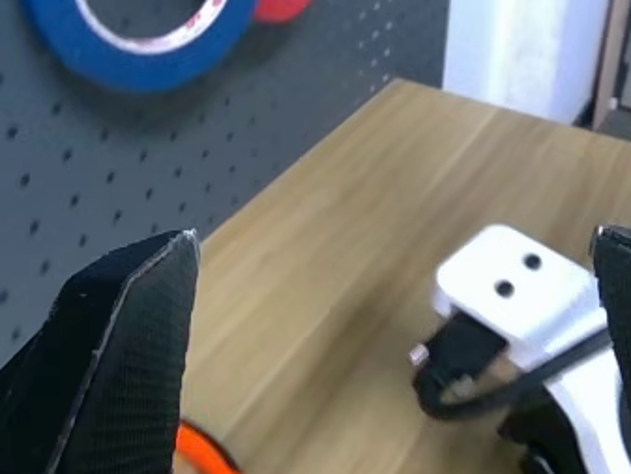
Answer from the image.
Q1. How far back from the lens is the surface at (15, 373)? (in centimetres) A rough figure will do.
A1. 7 centimetres

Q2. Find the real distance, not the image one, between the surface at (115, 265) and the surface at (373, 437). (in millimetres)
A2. 282 millimetres

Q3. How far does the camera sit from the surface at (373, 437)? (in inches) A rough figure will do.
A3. 14 inches

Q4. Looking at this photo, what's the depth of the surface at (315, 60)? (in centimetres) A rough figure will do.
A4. 56 centimetres

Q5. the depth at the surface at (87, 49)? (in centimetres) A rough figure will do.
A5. 30 centimetres

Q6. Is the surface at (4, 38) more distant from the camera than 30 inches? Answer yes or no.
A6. No

